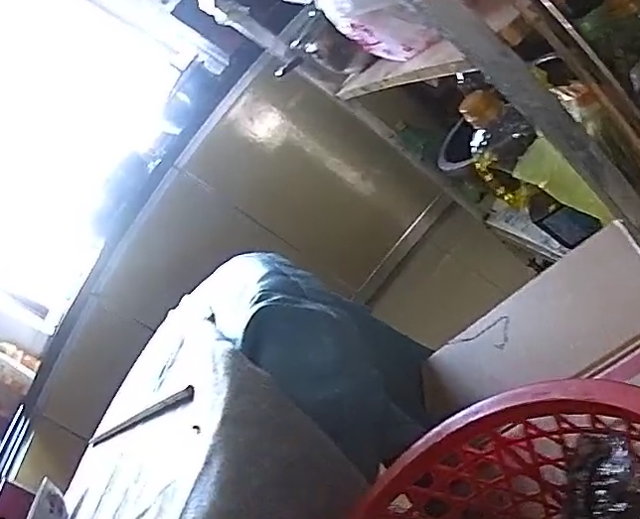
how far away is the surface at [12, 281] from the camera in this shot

2.298 m, roughly.

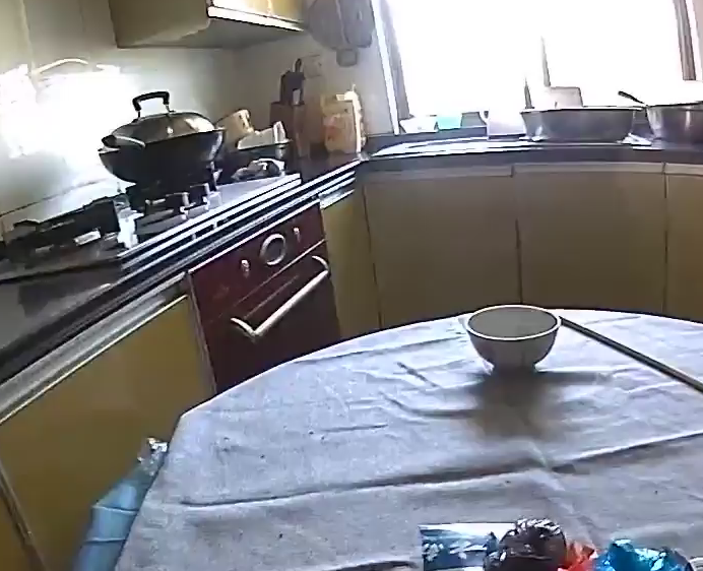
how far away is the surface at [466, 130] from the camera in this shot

2.301 m, roughly.

